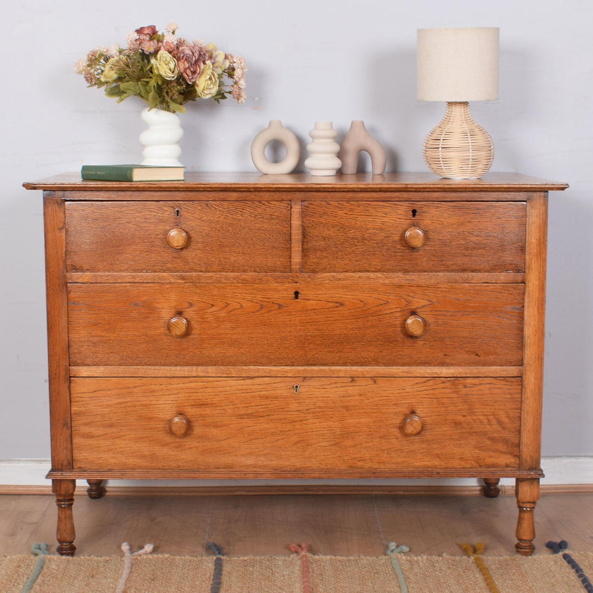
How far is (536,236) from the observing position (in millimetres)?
1927

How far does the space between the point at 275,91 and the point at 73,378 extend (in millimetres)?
1084

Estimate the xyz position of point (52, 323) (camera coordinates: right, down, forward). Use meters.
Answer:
(-0.64, 0.07, 1.96)

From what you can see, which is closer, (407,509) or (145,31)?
(145,31)

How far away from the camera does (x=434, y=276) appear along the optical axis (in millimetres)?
1938

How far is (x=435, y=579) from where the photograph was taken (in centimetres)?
197

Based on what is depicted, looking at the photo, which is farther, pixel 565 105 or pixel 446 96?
pixel 565 105

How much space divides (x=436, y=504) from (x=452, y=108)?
1.25 m

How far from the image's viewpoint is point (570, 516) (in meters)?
2.35

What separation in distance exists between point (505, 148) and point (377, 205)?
71cm

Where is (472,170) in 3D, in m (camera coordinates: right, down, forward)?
(0.48, -0.35, 2.05)

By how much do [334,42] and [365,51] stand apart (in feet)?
0.33

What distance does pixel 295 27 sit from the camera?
234cm

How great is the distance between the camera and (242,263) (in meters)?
1.93

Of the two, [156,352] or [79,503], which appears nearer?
[156,352]

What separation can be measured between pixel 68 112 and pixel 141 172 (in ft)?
2.01

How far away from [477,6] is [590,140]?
22.0 inches

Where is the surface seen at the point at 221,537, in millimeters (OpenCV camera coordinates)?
(-221, 714, 2213)

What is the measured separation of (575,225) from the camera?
8.02 feet

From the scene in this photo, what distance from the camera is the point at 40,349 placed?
2.49 meters

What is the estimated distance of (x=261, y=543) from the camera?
85.7 inches
